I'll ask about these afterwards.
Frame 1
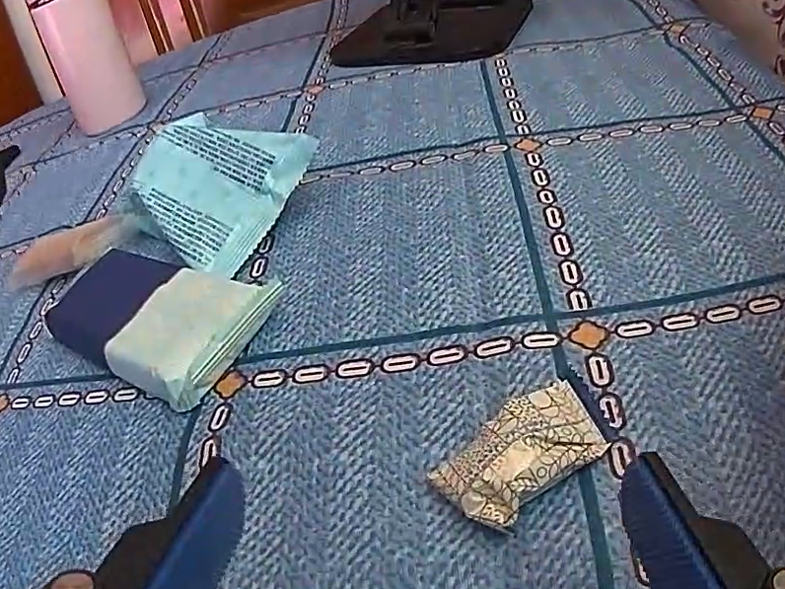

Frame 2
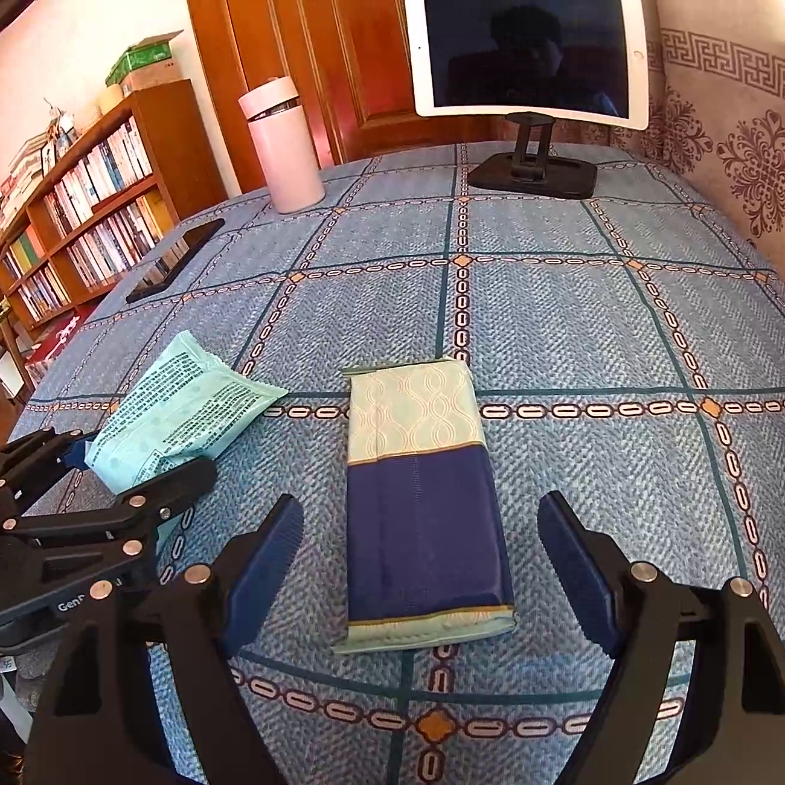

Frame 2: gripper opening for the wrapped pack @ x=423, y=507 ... 0.052 metres
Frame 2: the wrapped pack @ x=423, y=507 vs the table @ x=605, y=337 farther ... The table
